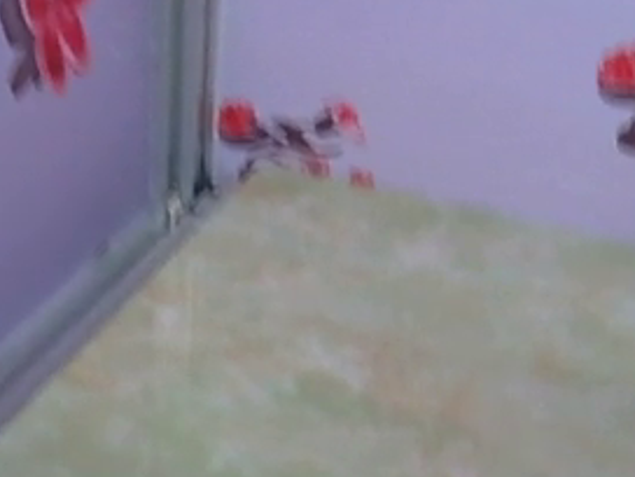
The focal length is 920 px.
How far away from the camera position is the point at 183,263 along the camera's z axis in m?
0.499

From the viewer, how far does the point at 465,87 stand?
1.820 ft

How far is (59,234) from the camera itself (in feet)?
1.691

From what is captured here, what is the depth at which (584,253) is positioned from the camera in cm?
54.7

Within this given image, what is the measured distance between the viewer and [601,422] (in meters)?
0.416

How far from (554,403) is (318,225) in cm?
18.4

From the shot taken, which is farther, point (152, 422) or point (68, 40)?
point (68, 40)

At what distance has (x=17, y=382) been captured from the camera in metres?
0.435

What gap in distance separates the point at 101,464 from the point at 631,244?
35.1cm

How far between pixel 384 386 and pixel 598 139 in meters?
0.218

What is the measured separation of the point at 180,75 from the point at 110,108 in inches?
2.52

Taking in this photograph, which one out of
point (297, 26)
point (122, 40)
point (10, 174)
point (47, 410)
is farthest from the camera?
point (297, 26)

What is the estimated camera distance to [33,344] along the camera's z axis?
475mm

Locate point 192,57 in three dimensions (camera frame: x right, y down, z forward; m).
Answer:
(-0.080, -0.115, 0.579)

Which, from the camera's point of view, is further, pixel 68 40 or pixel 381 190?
pixel 381 190

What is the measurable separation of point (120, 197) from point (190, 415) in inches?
8.69

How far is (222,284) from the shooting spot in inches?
19.06

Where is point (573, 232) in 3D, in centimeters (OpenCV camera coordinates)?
(15.5, -0.4, 56.9)

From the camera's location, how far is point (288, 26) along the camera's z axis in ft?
1.883

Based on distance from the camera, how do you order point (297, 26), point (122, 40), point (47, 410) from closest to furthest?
point (47, 410)
point (122, 40)
point (297, 26)

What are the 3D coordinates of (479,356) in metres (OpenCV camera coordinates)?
(0.078, 0.057, 0.450)

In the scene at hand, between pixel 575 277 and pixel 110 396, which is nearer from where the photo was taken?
pixel 110 396

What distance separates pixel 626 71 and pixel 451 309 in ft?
0.559
